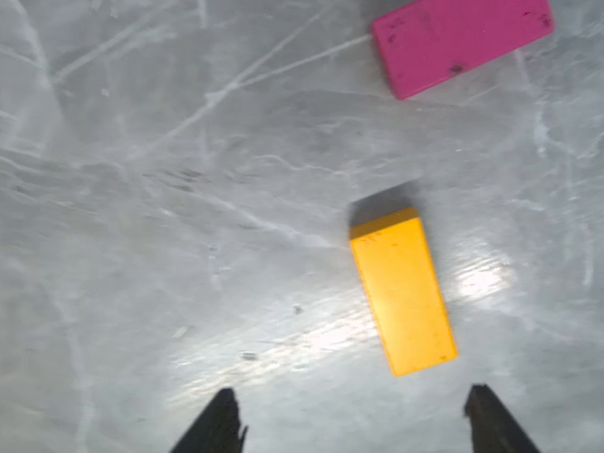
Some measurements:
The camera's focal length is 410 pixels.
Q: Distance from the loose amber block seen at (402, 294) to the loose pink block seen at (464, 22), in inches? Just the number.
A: 3.9
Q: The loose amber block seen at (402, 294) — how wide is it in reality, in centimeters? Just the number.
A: 2.9
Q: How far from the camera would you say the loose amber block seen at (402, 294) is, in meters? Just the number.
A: 0.163
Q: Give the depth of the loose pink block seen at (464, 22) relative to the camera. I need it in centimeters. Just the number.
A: 14.4
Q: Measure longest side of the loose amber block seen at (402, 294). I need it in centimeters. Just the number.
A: 6.2
